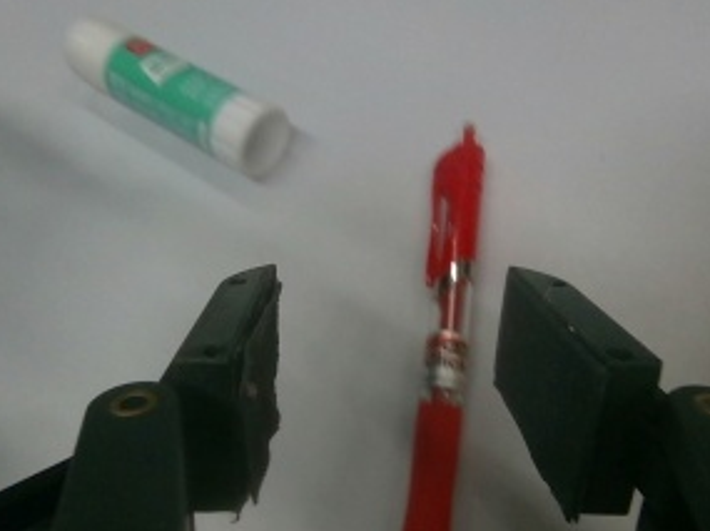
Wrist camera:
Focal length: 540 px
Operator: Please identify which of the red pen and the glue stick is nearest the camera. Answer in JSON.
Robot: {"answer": "red pen"}
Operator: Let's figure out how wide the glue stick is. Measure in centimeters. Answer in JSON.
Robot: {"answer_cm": 2.5}
